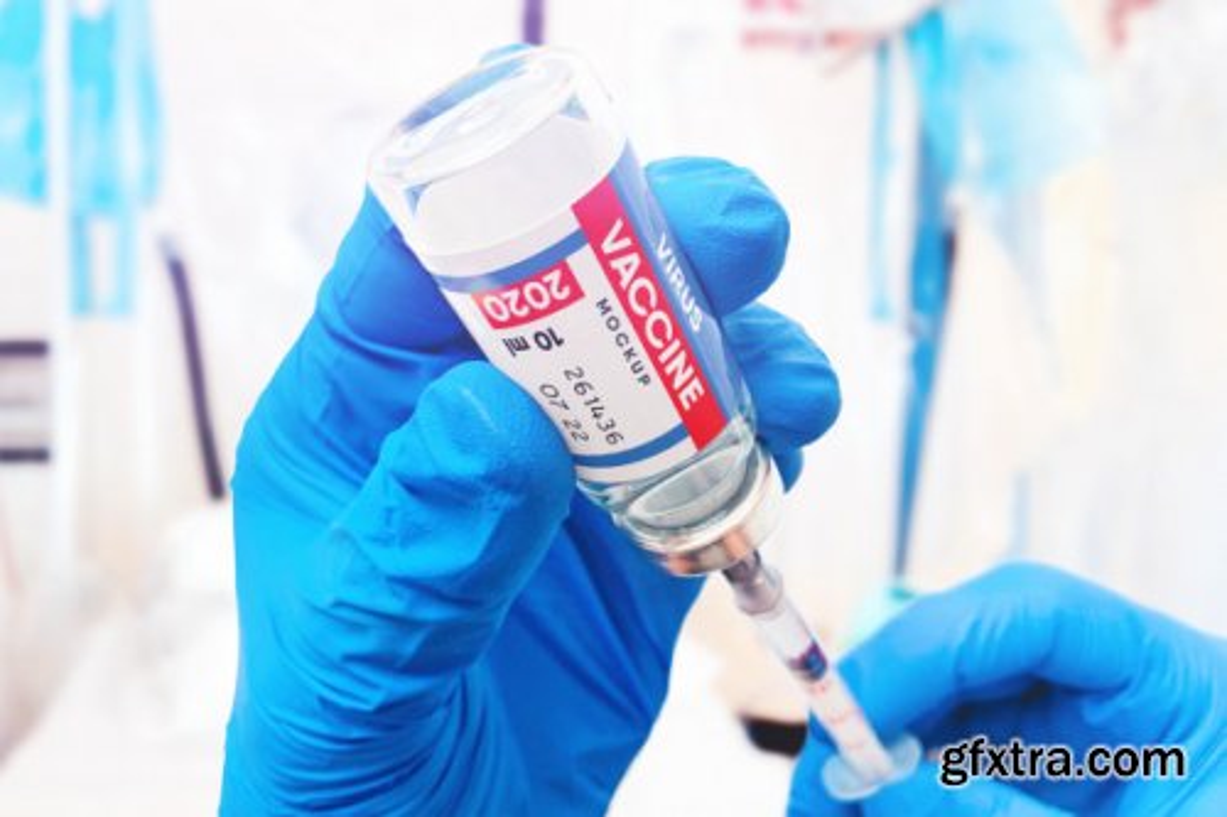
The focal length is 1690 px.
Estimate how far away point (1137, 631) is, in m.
0.220
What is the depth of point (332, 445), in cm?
19.3
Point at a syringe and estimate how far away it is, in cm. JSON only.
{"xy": [820, 688], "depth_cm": 20.3}
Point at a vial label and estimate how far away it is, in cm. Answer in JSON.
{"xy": [602, 329], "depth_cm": 15.6}
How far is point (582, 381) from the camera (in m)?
0.159
